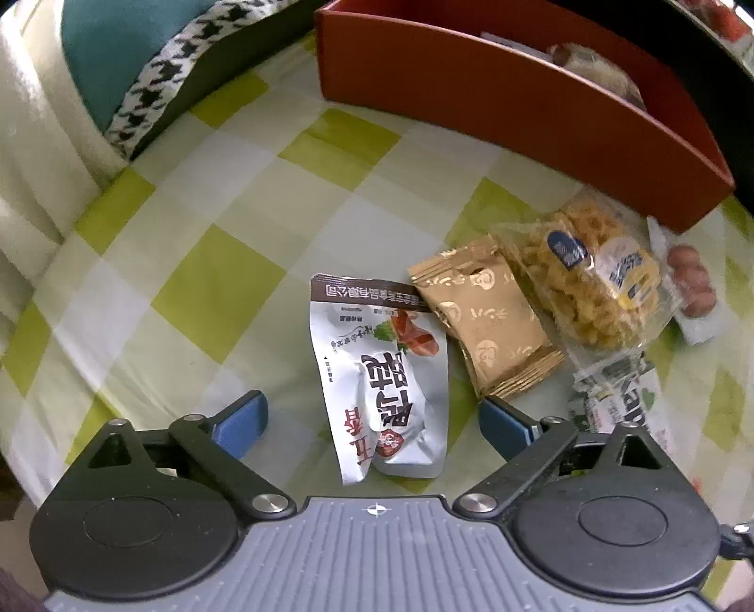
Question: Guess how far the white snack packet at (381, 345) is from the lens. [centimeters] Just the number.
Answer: 15.1

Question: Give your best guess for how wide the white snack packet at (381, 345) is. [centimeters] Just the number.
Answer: 5.3

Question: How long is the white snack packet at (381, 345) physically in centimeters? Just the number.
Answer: 8.7

